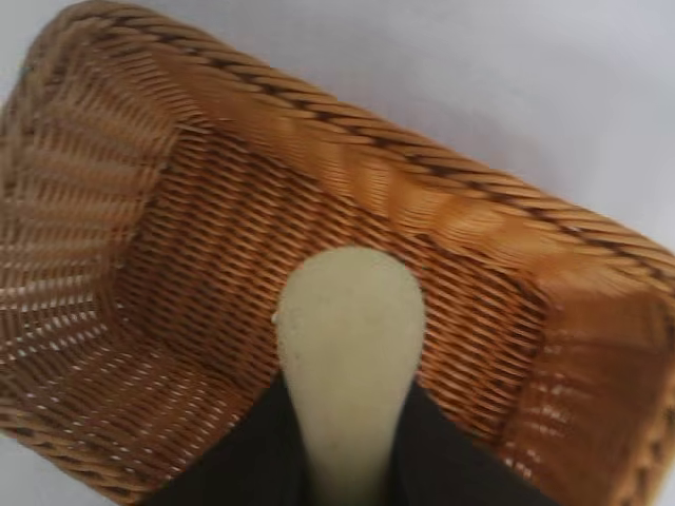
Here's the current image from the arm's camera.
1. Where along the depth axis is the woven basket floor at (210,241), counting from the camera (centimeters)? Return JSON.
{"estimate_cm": 26.3}
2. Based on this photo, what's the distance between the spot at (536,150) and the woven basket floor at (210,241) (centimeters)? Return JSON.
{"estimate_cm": 15.8}
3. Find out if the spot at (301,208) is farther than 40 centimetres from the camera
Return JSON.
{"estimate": false}
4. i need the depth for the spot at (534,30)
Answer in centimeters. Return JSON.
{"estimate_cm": 24.2}
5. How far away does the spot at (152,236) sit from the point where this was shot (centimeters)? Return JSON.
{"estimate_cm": 26.8}
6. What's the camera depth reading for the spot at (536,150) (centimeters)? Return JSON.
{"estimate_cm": 24.4}
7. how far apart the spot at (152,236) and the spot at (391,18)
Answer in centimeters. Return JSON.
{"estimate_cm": 15.5}
